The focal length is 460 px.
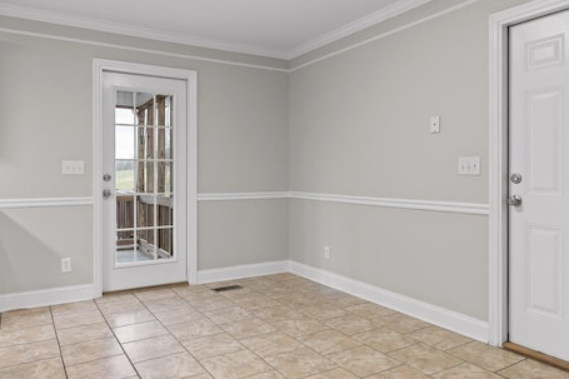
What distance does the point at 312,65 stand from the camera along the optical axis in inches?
179

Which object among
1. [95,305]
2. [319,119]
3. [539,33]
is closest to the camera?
[539,33]

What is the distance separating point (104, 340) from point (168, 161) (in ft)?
6.02

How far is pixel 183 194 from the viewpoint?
14.4 feet

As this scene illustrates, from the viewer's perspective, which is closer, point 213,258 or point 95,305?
point 95,305

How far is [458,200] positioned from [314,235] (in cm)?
176

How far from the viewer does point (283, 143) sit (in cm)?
493

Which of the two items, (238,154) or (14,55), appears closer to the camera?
(14,55)

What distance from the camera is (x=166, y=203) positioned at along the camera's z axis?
4368 mm

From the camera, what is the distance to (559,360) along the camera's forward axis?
2.62m

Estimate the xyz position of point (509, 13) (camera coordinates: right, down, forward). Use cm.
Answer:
(135, -106, 271)

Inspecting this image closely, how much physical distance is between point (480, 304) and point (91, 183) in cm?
314

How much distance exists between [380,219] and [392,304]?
2.19 feet

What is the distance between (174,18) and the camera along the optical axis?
12.4ft

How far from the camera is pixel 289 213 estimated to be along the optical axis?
4.97m

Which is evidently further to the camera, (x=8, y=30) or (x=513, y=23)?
(x=8, y=30)

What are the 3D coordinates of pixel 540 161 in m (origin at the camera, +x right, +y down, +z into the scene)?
(1.48, -0.16, 2.66)

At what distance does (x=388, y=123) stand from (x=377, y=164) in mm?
353

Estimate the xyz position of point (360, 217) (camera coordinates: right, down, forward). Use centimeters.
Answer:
(66, 23, 398)

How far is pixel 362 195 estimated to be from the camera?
396 centimetres

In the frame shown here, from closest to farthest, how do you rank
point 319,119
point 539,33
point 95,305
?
point 539,33 < point 95,305 < point 319,119

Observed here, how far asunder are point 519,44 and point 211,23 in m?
2.42

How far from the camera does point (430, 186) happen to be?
3299 millimetres
